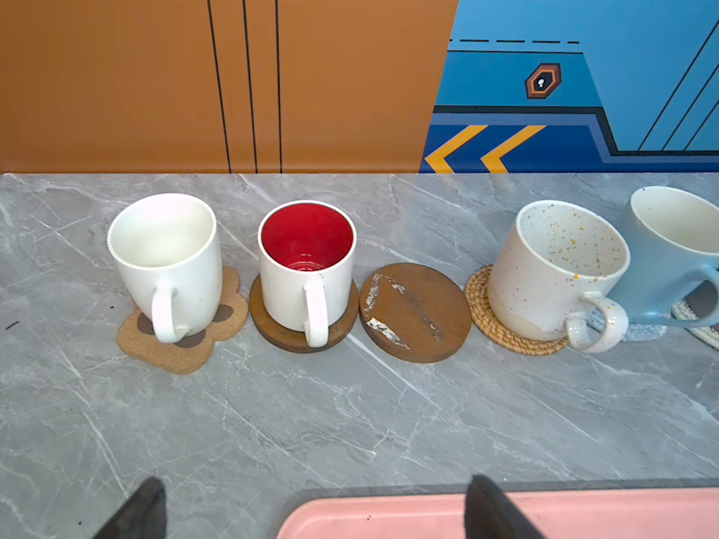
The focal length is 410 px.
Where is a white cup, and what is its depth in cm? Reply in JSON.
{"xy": [162, 236], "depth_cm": 36.0}
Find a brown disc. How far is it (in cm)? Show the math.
Position in the image: (415, 312)
Opposite edges: (363, 287), (466, 338)
Apparent size = √((466 − 363)² + (338 − 287)²) = 115 px
True size ≈ 10.7 cm
Distance from the camera = focal length × true size ÷ apparent size = 410 × 10.7 ÷ 115 = 38.1 cm
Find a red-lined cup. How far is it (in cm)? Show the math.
Position in the image: (305, 231)
Opposite edges: (297, 330), (310, 201)
Apparent size = √((310 − 297)² + (330 − 201)²) = 130 px
True size ≈ 11.0 cm
Distance from the camera = focal length × true size ÷ apparent size = 410 × 11.0 ÷ 130 = 34.7 cm
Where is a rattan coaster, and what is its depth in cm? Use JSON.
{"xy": [492, 328], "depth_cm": 40.1}
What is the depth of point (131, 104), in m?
0.516
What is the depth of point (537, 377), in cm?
37.3
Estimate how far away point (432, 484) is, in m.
0.311
